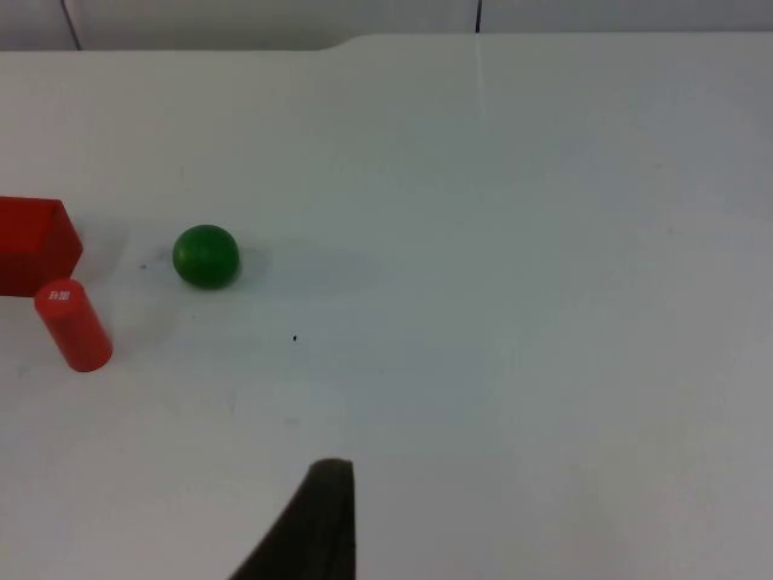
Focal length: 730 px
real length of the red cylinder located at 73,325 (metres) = 0.06
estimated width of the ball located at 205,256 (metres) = 0.04
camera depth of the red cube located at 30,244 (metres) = 0.48
